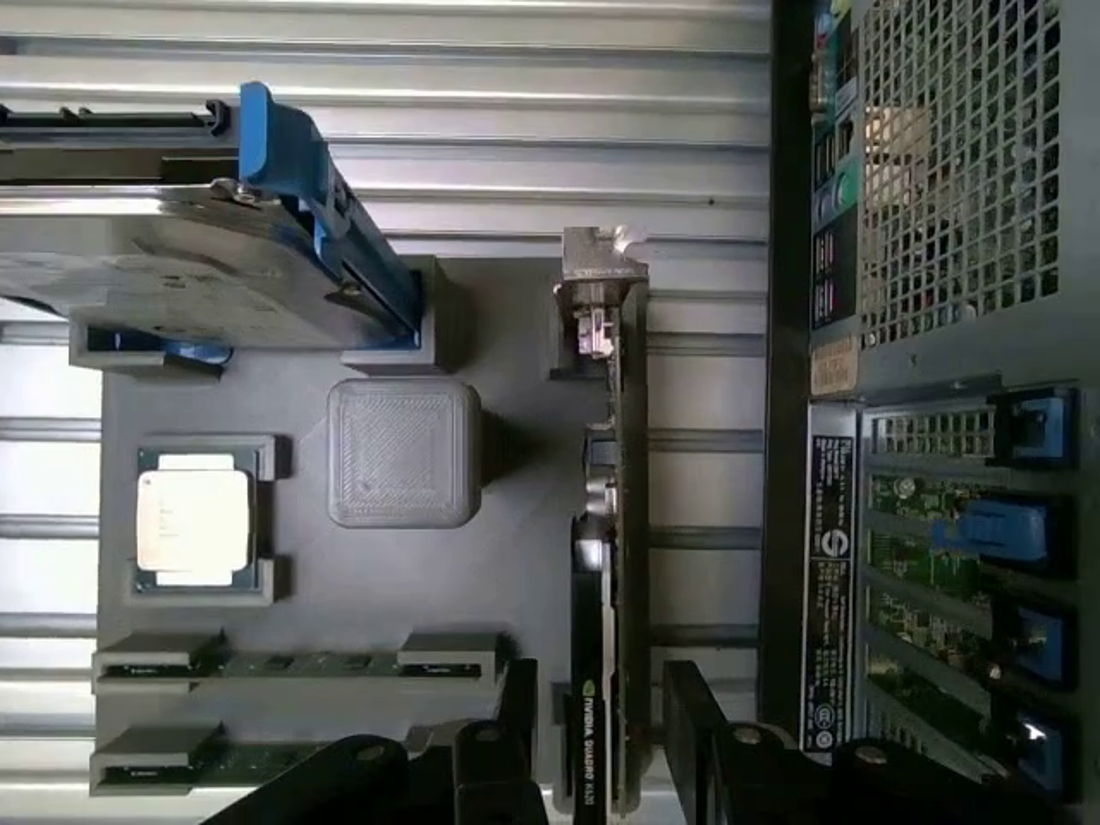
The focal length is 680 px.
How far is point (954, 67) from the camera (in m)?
0.17
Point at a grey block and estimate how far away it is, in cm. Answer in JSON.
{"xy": [404, 451], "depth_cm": 12.7}
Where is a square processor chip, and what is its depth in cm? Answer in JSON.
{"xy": [196, 518], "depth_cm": 24.9}
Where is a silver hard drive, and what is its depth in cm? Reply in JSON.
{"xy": [155, 260], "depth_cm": 14.8}
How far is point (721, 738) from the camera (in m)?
0.10
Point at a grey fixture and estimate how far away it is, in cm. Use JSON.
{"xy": [430, 600], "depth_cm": 26.3}
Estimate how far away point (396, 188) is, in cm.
27.7
